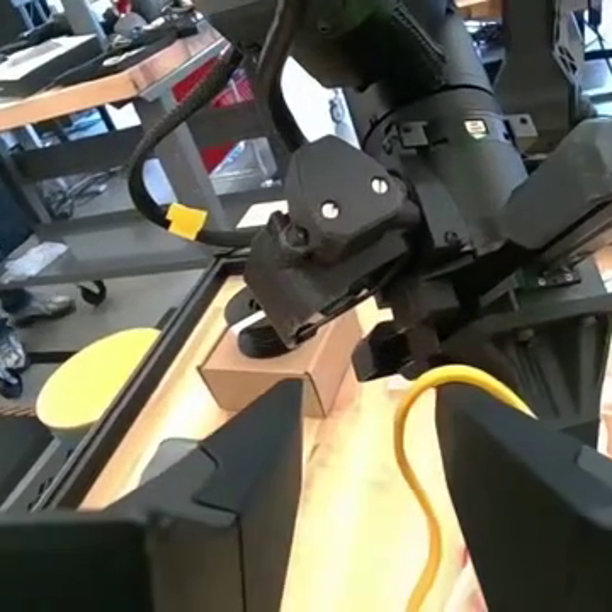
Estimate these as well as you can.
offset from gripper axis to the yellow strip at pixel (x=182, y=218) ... Left: 6.5 centimetres, up: 1.7 centimetres
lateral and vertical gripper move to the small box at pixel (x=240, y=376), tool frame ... Left: 8.0 centimetres, down: 14.7 centimetres
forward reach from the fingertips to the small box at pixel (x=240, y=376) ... 30.5 centimetres
